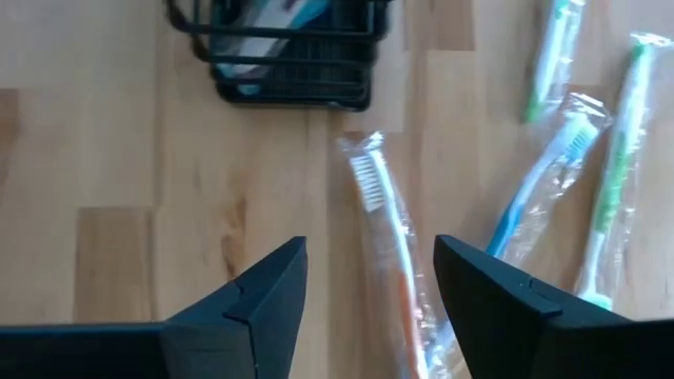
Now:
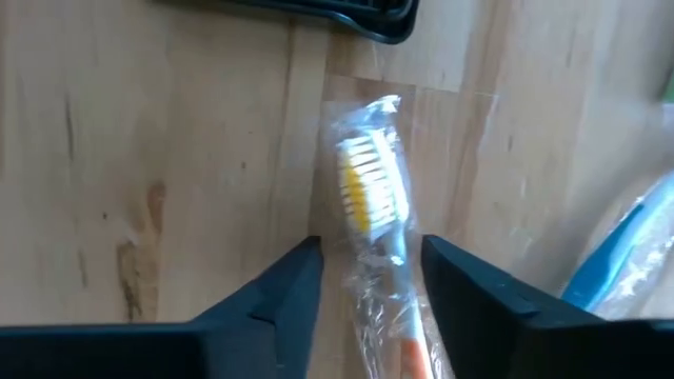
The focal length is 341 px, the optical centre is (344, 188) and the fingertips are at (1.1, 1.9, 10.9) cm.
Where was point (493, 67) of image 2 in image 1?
[420, 117]
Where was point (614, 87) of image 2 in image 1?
[495, 118]
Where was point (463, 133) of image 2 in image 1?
[410, 152]
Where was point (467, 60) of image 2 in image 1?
[404, 115]
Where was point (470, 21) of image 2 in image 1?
[404, 96]
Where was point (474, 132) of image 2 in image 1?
[416, 152]
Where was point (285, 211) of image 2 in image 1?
[314, 205]
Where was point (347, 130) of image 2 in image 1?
[352, 153]
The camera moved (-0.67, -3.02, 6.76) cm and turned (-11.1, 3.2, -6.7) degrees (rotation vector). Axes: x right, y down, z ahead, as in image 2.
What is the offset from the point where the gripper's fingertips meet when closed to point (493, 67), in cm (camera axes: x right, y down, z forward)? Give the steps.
Same point in image 1: (420, 117)
Lens distortion: small
With the camera's turn undone = (420, 117) rotated by (11.1, -3.2, 6.7) degrees = (416, 55)
Shift in x = 416 - 493 = -77 px
Pixels from centre = 416 - 344 = 72 px
Depth = (focal length · move right - pixels from centre · move ahead) / shift = (341 · (-0.67) - 72 · 6.76) / (-77) = (-228.47 - 486.72) / (-77) = -715.19 / (-77) = 9.3 cm
Right of the camera = (x - centre x) · depth / focal length = (493 - 344) · 9.3 / 341 = 4.1 cm
Down from the camera = (y - centre y) · depth / focal length = (67 - 188) · 9.3 / 341 = -3.3 cm
Offset = (right, down, depth) - fingertips = (4.1, -3.3, 9.3) - (1.1, 1.9, 10.9) = (3.0, -5.2, -1.6) cm
If I closed now, would that point be between the fingertips? no
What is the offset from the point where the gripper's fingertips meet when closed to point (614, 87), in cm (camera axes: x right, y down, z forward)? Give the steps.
Same point in image 1: (495, 118)
Lens distortion: small
With the camera's turn undone = (495, 118) rotated by (11.1, -3.2, 6.7) degrees = (492, 66)
Shift in x = 492 - 614 = -122 px
Pixels from centre = 492 - 344 = 148 px
Depth = (focal length · move right - pixels from centre · move ahead) / shift = (341 · (-0.67) - 148 · 6.76) / (-122) = (-228.47 - 1000.48) / (-122) = -1228.95 / (-122) = 10.1 cm
Right of the camera = (x - centre x) · depth / focal length = (614 - 344) · 10.1 / 341 = 8.0 cm
Down from the camera = (y - centre y) · depth / focal length = (87 - 188) · 10.1 / 341 = -3.0 cm
Offset = (right, down, depth) - fingertips = (8.0, -3.0, 10.1) - (1.1, 1.9, 10.9) = (6.9, -4.9, -0.8) cm
If I closed now, would that point be between the fingertips? no
